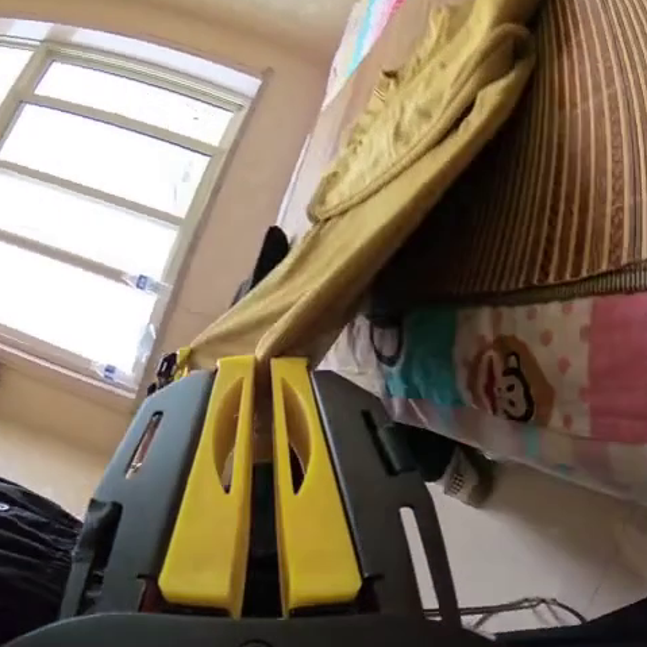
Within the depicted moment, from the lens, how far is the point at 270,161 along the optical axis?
1.81 meters

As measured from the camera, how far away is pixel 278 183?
5.982ft

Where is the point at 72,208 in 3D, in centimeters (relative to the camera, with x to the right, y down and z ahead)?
(-127.7, -64.0, 165.4)

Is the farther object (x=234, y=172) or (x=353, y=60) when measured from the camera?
(x=234, y=172)

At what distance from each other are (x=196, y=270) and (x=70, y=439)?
40.47 inches

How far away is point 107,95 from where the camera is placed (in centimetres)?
173.7

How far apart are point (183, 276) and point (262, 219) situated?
0.47 meters

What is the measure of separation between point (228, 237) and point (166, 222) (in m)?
0.38

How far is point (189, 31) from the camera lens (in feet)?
5.43

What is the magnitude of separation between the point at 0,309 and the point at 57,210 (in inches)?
24.03

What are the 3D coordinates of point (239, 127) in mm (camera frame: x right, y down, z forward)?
(-387, -995, 1756)

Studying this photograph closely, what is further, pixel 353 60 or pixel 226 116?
pixel 226 116

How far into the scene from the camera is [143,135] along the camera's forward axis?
5.908 feet

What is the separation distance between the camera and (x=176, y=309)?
1.66 m

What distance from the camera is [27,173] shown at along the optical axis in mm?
1545

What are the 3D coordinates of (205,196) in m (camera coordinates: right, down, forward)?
(-0.588, -0.670, 1.853)

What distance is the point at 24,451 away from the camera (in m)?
1.17

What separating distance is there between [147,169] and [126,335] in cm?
90.2

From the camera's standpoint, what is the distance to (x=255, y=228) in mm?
1786

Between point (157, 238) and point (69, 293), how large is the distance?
541 mm
